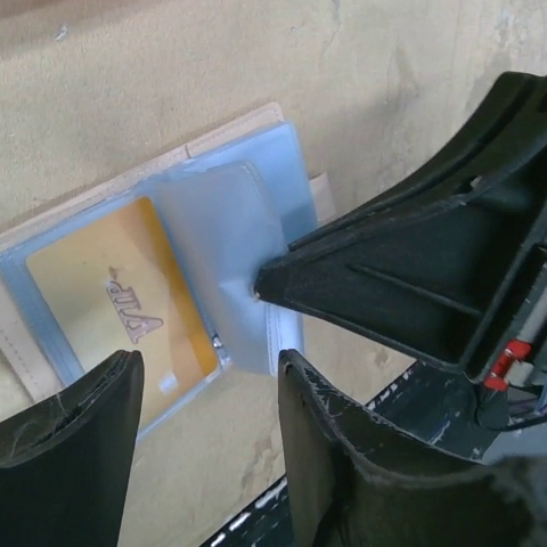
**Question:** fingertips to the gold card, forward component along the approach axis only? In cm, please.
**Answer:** 5.1 cm

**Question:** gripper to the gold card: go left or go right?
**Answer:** Left

